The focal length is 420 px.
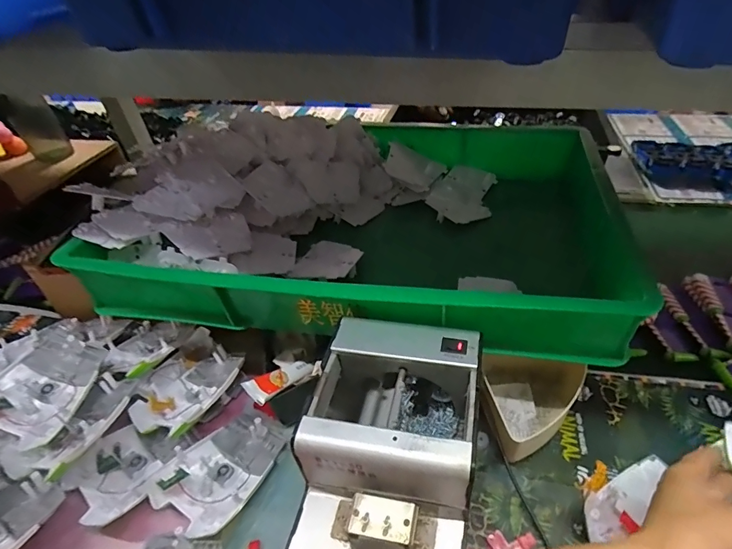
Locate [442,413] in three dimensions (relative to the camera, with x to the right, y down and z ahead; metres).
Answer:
(0.071, 0.126, 0.374)

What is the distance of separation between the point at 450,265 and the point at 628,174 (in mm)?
497

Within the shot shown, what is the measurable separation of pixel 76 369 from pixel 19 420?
0.061 metres

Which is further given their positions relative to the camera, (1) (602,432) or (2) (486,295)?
(1) (602,432)

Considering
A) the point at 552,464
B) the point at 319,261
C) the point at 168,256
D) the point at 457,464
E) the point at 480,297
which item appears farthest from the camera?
the point at 319,261

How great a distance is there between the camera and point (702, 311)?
50.2 cm

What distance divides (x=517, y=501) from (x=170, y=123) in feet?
3.912

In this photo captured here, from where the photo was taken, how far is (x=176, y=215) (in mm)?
446

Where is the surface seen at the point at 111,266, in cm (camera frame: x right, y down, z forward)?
(-23.8, -0.8, 41.9)

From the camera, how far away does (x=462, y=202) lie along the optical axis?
0.551m

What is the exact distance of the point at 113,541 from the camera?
39.3 centimetres

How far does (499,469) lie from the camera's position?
15.67 inches

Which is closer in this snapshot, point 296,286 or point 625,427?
point 296,286

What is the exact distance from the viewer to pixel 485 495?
382mm

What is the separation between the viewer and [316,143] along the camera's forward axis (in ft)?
1.905

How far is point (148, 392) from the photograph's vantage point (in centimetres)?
48.3

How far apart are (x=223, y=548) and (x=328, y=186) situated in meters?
0.399

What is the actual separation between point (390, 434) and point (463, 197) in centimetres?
36.6

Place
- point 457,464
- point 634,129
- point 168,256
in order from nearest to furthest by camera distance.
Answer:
point 457,464 → point 168,256 → point 634,129

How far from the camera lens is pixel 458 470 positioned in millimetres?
264

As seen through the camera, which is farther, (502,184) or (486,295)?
(502,184)

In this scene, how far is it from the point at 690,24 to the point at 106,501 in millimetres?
550

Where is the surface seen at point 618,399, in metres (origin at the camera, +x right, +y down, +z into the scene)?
(0.276, 0.137, 0.432)
